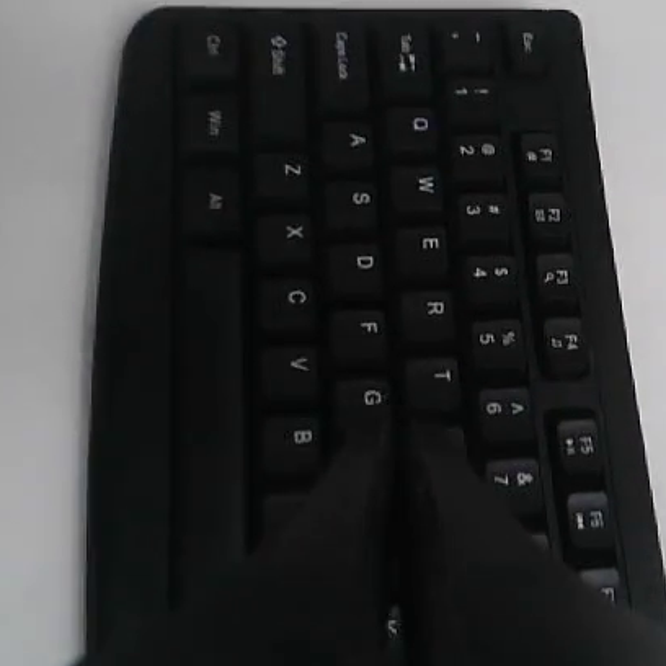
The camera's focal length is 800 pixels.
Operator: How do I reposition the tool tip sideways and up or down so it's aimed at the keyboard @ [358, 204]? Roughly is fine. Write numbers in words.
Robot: left: one centimetre; up: two centimetres
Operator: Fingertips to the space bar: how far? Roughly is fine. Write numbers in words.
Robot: nine centimetres
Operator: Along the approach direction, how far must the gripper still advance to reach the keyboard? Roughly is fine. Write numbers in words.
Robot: twelve centimetres
